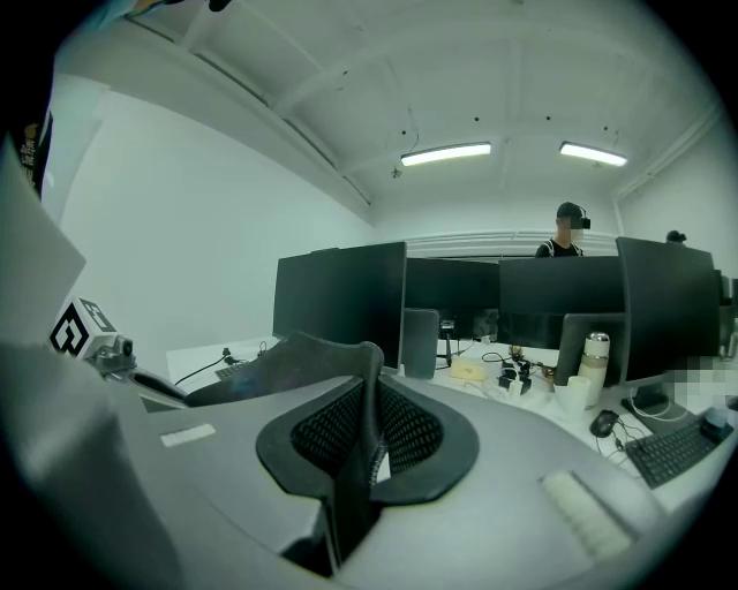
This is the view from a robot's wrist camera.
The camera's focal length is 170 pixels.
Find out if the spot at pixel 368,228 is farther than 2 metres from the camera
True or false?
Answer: True
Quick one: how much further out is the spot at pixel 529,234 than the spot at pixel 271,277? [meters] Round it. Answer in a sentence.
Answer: The front-to-back separation from the spot at pixel 271,277 back to the spot at pixel 529,234 is 0.5 metres.
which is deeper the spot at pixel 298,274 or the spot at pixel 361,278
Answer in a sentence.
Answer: Measured from the camera, the farther of the spot at pixel 298,274 and the spot at pixel 361,278 is the spot at pixel 298,274.
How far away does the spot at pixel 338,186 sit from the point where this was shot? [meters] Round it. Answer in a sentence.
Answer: Seen from the camera, the spot at pixel 338,186 lies at a depth of 2.9 metres.
